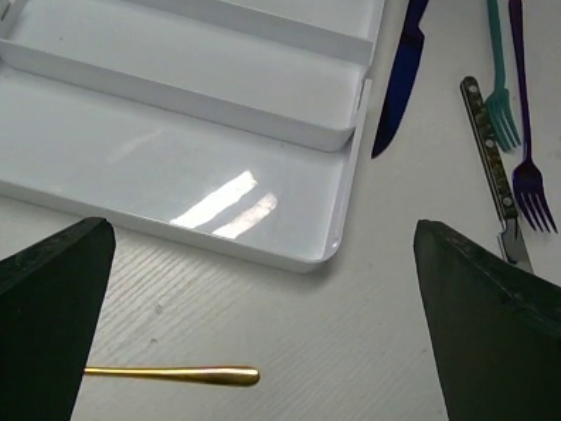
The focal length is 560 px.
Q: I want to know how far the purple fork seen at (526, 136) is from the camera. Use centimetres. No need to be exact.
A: Looks like 42 cm.
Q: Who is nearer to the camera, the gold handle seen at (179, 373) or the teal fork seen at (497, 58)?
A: the gold handle
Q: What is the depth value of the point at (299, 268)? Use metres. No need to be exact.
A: The point at (299, 268) sits about 0.37 m away.
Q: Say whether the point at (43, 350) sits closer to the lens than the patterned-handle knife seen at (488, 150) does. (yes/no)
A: yes
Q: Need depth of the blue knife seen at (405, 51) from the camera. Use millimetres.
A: Depth: 434 mm.
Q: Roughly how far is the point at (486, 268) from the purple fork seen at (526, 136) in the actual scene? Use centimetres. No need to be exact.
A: Close to 36 cm.
